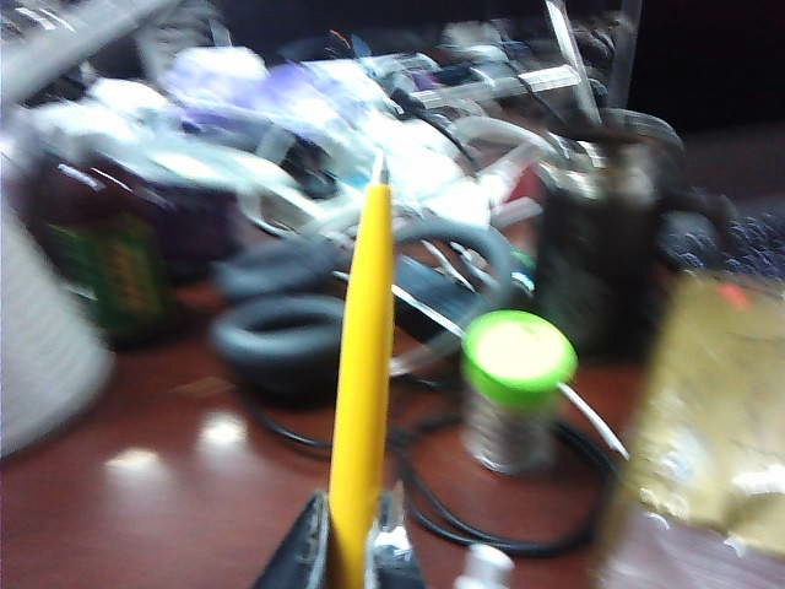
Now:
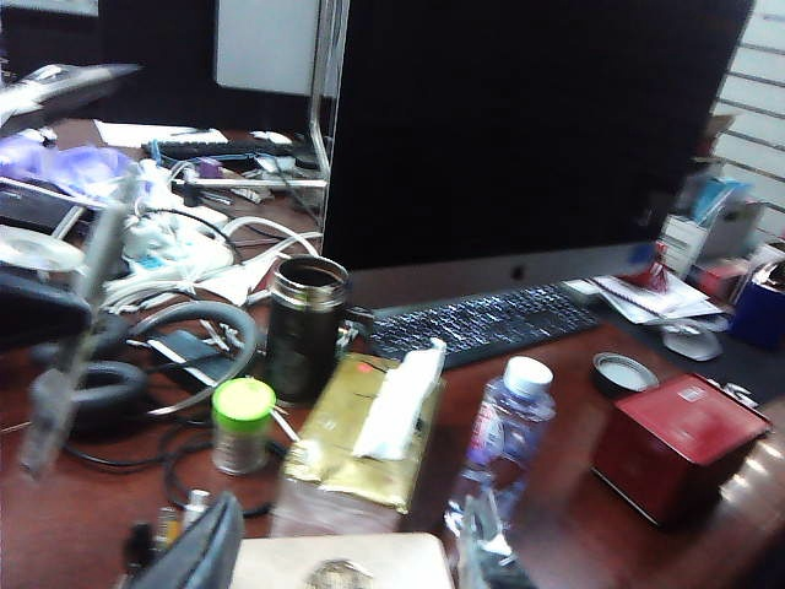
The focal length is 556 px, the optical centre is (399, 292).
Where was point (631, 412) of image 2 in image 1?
out of view
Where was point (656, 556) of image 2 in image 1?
out of view
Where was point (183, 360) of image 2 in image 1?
[408, 294]
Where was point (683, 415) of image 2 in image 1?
out of view
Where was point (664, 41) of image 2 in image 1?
out of view
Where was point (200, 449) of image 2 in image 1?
[443, 426]
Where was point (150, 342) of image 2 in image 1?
hidden
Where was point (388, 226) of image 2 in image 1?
[733, 48]
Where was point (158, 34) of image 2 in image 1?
out of view
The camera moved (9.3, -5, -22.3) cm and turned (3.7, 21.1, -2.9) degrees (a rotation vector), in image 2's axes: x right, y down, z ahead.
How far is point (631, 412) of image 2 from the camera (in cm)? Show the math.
In image 1: out of view, so can't triangulate
Depth by eye ≈ 57.7 cm
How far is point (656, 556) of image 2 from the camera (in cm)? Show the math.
In image 1: out of view, so can't triangulate
Depth by eye ≈ 54.5 cm
